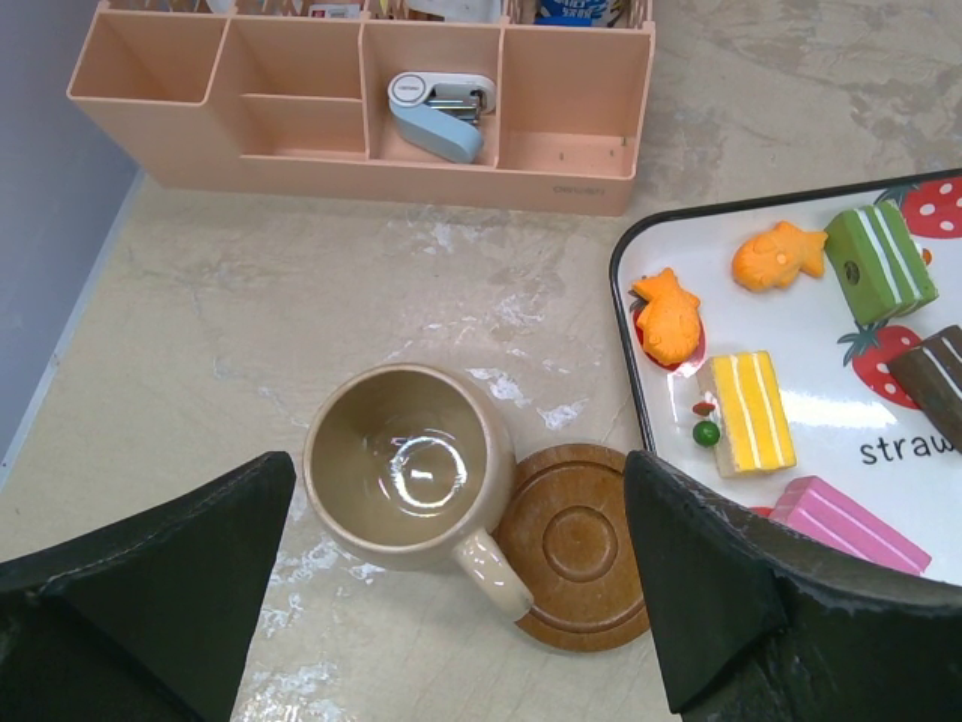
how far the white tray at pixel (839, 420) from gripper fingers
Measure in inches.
11.1 inches
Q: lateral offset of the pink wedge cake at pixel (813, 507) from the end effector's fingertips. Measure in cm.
right by 17.4 centimetres
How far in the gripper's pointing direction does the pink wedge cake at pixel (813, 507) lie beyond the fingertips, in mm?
63 millimetres
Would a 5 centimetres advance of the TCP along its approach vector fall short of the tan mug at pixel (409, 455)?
yes
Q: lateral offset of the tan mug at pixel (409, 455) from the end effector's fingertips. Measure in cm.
left by 3.6 centimetres
